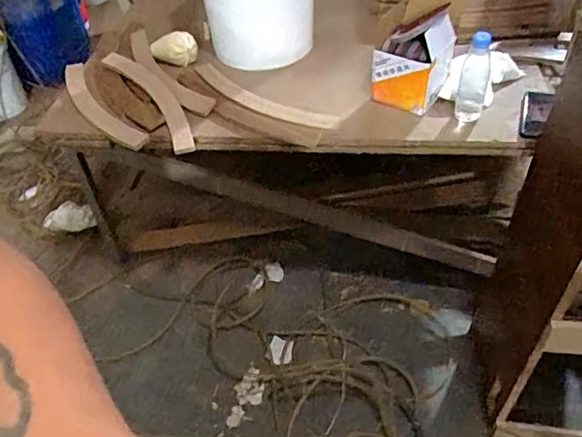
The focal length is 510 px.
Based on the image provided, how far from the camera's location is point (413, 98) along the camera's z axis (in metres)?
1.104

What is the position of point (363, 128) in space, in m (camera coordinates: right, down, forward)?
(0.156, -0.195, 1.096)

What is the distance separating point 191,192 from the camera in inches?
66.22

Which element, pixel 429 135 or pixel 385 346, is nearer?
pixel 429 135

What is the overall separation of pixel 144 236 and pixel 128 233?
0.057 metres

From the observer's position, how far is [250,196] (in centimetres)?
138.7

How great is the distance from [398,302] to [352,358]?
0.850 feet

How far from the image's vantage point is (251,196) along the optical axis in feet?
4.559

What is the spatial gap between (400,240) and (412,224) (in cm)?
28.8

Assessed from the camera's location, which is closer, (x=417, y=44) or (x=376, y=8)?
(x=417, y=44)

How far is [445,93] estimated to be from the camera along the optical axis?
1.168 m

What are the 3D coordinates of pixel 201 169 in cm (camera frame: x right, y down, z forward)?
(-24.1, -13.2, 136.1)

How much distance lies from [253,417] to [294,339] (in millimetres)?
245

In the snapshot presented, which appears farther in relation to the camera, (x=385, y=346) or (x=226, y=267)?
(x=226, y=267)

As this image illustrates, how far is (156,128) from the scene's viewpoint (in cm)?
113.4

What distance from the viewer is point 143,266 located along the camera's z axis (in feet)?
5.770

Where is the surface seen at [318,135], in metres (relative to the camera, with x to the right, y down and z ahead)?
(0.060, -0.183, 1.106)

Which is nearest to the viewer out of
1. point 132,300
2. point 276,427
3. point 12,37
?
point 276,427

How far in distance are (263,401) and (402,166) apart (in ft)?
2.887

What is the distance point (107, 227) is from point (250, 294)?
1.856 ft

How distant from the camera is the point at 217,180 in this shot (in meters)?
1.360

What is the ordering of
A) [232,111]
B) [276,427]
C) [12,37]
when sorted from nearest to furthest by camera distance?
1. [232,111]
2. [276,427]
3. [12,37]

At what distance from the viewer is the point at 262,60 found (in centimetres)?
130.6
